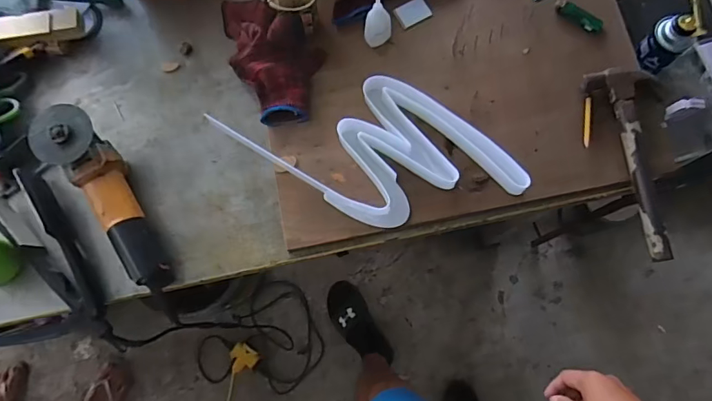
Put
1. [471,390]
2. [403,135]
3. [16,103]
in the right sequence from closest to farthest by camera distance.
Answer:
[403,135] < [16,103] < [471,390]

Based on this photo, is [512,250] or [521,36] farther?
[512,250]

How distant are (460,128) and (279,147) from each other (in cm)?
27.6

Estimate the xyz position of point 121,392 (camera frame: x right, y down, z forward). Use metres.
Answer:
(-0.669, 0.550, 1.325)

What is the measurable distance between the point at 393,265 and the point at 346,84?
2.554 feet

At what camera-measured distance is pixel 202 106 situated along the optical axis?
759 mm

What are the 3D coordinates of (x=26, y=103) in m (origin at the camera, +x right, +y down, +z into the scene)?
(-0.526, -0.154, 0.763)

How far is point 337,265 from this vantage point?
4.627 ft

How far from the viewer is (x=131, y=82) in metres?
0.774

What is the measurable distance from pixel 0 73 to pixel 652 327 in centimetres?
166.5

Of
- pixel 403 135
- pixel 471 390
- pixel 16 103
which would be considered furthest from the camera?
pixel 471 390

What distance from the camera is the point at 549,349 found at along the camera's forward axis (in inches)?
51.88

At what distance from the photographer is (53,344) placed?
4.505 ft

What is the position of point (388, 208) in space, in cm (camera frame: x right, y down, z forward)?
(5.0, 1.3, 68.4)

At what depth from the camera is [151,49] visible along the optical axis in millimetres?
788

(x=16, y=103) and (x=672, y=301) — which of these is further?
(x=672, y=301)

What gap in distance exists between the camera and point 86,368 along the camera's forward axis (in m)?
1.373

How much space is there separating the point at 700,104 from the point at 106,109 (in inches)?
37.06

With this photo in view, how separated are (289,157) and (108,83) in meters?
0.341

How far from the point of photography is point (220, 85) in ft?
2.523

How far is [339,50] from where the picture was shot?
2.472ft

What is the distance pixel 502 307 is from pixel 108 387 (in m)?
1.164
